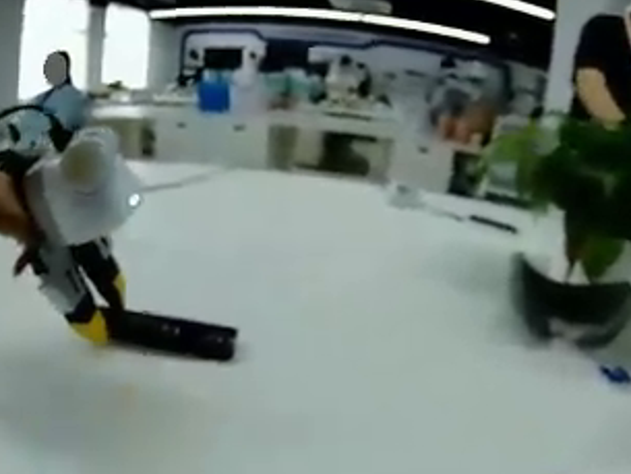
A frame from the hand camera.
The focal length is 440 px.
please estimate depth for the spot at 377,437 308 mm.
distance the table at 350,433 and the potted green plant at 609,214 408 mm.
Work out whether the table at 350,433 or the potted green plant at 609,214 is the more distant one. The potted green plant.
